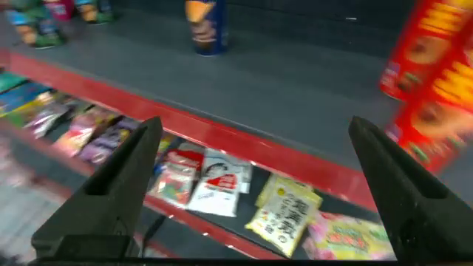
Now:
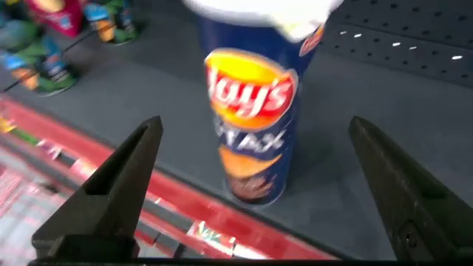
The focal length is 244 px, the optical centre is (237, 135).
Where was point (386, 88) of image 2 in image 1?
[280, 46]
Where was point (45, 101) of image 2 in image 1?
[39, 52]
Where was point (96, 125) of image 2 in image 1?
[73, 63]
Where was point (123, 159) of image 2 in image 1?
on the gripper
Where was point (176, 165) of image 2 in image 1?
[123, 81]
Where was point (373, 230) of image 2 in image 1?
[240, 106]
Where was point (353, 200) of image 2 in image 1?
[233, 94]
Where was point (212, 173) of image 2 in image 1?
[146, 84]
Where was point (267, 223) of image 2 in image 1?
[174, 104]
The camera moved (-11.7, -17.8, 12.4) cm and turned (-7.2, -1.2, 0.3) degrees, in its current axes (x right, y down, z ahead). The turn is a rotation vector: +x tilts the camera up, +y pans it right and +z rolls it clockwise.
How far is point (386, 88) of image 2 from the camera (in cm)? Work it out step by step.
In image 1: (280, 46)
Lens distortion: small
With the camera's turn undone = (280, 46) rotated by (7.2, 1.2, -0.3) degrees = (287, 9)
Parallax in x = 287 - 386 = -99 px
Pixels from centre = 287 - 237 = 50 px
Depth = (focal length × move right - pixels from centre × move ahead) / parallax = (244 × (-11.7) - 50 × 12.4) / (-99) = (-2854.8 - 620) / (-99) = -3474.8 / (-99) = 35.1 cm
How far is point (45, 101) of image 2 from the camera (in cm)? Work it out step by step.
In image 1: (39, 52)
Lens distortion: small
With the camera's turn undone = (39, 52) rotated by (7.2, 1.2, -0.3) degrees = (37, 19)
Parallax in y = 19 - 101 = -82 px
Pixels from centre = 19 - 135 = -116 px
Depth = (focal length × move down - pixels from centre × move ahead) / parallax = (244 × (-17.8) - (-116) × 12.4) / (-82) = (-4343.2 - (-1438.4)) / (-82) = -2904.8 / (-82) = 35.4 cm
